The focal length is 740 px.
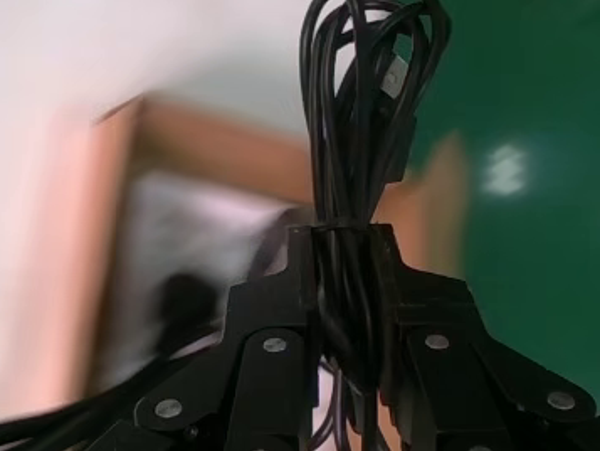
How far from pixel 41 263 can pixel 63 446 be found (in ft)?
0.316

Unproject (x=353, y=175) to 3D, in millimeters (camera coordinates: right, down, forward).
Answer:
(11, -10, 155)

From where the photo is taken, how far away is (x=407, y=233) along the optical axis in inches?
17.91

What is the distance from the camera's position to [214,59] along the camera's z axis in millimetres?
451

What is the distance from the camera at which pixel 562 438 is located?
96mm

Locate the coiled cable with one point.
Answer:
(363, 86)

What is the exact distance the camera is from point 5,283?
352 millimetres

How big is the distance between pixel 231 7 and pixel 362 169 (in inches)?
13.35

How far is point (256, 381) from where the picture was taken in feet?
0.346

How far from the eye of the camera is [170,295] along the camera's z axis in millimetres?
400

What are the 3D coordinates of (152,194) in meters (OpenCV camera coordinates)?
(-0.081, -0.017, 0.402)

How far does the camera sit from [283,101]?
1.585ft

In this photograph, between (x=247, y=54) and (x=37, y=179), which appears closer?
(x=37, y=179)

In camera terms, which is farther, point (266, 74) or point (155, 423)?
point (266, 74)

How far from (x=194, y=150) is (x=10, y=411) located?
16.1 cm

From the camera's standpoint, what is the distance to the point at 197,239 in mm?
416

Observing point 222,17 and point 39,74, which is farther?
point 222,17

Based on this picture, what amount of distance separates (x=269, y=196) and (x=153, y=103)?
0.108 metres
